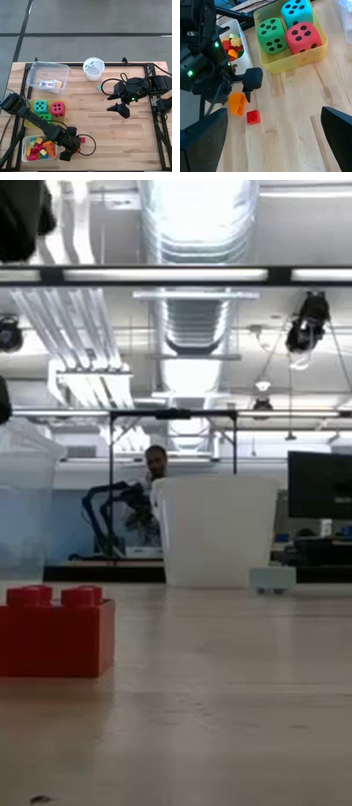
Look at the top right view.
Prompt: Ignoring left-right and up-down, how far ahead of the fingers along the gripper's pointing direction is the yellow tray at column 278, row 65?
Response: 0.362 m

